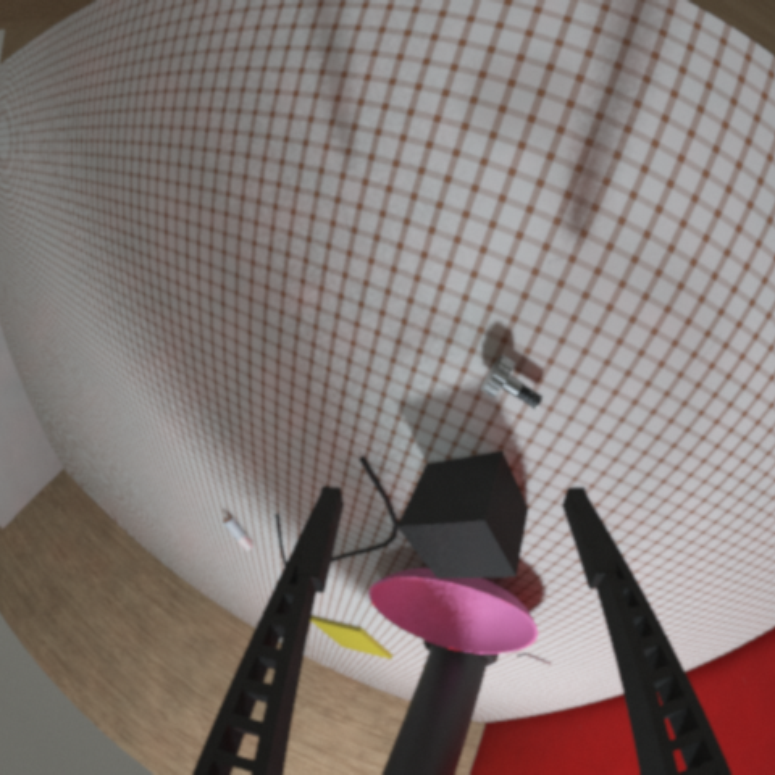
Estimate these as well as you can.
Relative to my fingers, pixel <330, 346> is on my left.
From the current fingertip position, the bowl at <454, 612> is reached by moving 0.8 inches to the right, 10.6 inches down and 3.7 inches forward.
The approach-axis offset between the TCP and the bolt is 2.5 inches.
The axial distance from the jaws to the battery is 6.5 inches.
